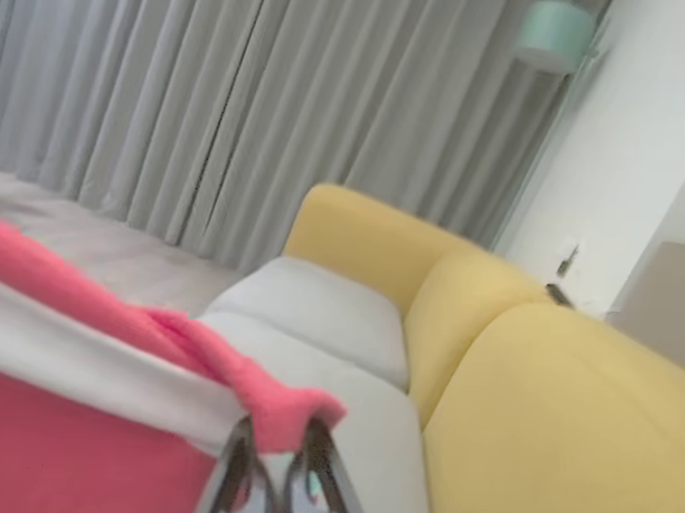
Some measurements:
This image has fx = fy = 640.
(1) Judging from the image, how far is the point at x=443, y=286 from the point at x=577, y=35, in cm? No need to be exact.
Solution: About 136 cm
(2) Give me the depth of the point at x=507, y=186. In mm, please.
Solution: About 3516 mm
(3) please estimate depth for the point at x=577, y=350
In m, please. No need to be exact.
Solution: About 0.97 m
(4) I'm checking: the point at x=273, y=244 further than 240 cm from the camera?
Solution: Yes
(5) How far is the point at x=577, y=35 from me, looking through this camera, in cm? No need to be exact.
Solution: About 286 cm
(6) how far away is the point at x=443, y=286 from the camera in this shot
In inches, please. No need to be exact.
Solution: About 83 in
